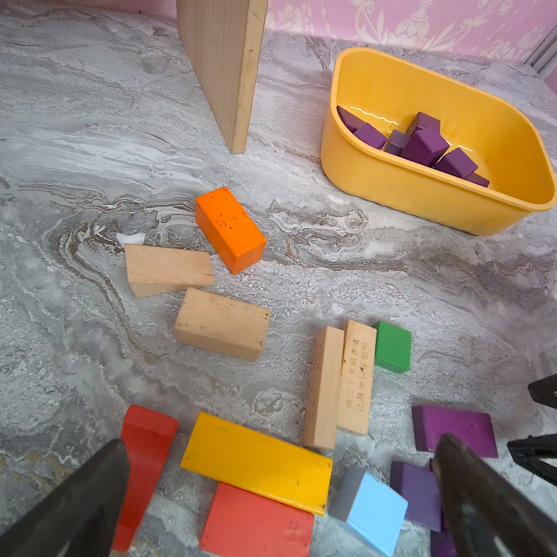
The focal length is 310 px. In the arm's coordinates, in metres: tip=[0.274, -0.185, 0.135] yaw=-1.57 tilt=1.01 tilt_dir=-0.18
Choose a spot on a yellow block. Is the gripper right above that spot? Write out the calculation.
Yellow block: at (255, 462)
Spot straight below the gripper: (235, 457)
Offset right in the image: about 0.012 m
Offset up in the image: about -0.003 m
Image right, in the arm's axes = (cos(yaw), sin(yaw)) = (cos(-1.57), sin(-1.57)) = (0.001, -1.000)
Image up, in the arm's axes = (-sin(yaw), cos(yaw)) = (1.000, 0.001)
Move = offset right * image right + offset up * image up = 0.012 * (0.001, -1.000) + (-0.003) * (1.000, 0.001) = (-0.003, -0.012) m
Goal = tip + move = (0.274, -0.185) + (-0.003, -0.012) = (0.271, -0.197) m
Distance to move = sqrt((-0.003)^2 + (-0.012)^2) = 0.012 m
Lined up (within 0.02 m)? 0.012 < 0.02, so yes
